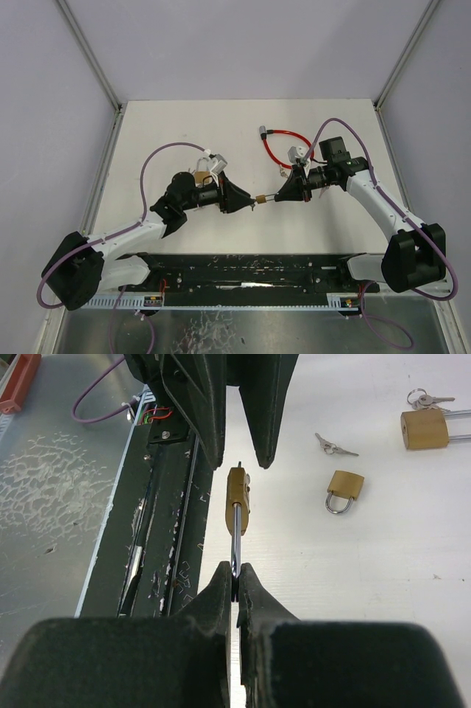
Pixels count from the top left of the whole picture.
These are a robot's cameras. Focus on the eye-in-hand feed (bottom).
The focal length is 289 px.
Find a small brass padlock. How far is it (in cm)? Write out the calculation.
Location: (345, 487)
Edge pixels: (334, 513), (350, 473)
Size in pixels = √((350 − 334)² + (513 − 473)²) = 43 px
True size ≈ 5.5 cm
Distance = focal length × true size / size in pixels = 289 × 5.5 / 43 = 37.0 cm
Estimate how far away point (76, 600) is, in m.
0.395
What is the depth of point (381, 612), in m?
0.298
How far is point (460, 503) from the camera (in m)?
0.325
